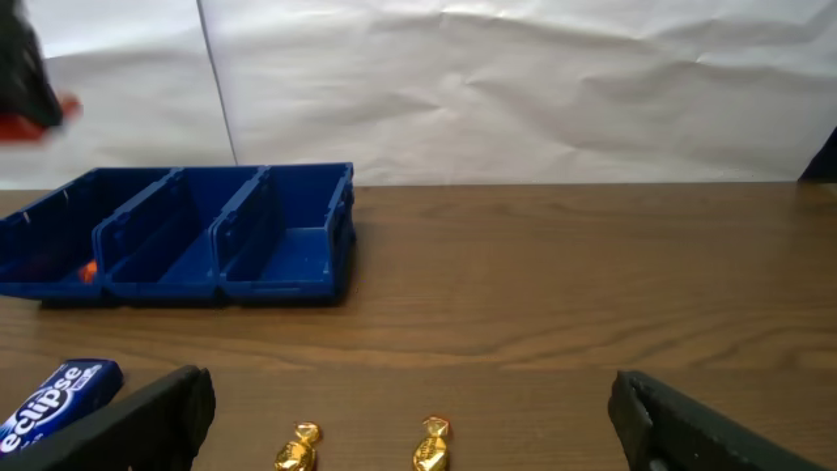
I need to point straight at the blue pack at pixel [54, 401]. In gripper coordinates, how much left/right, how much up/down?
Left by 23.5 cm / down by 14.7 cm.
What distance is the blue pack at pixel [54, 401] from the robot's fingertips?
30.0 cm.
